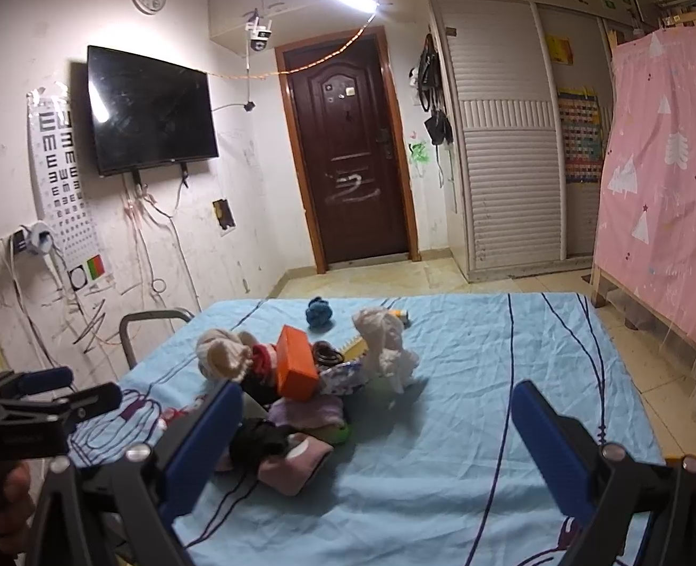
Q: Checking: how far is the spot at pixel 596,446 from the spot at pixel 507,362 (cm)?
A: 23.1 centimeters
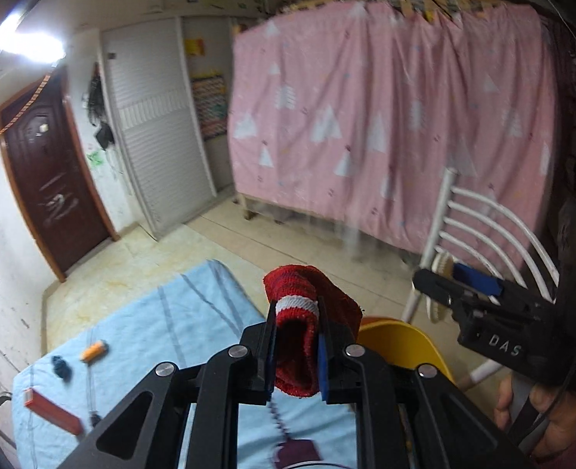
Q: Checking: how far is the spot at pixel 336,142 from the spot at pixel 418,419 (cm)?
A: 131.4 centimeters
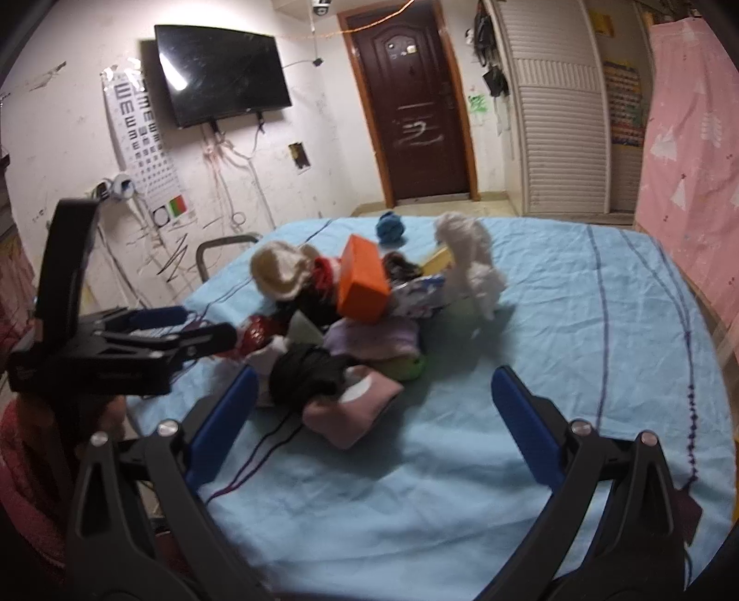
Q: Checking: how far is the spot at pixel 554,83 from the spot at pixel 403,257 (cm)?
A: 205.6 centimeters
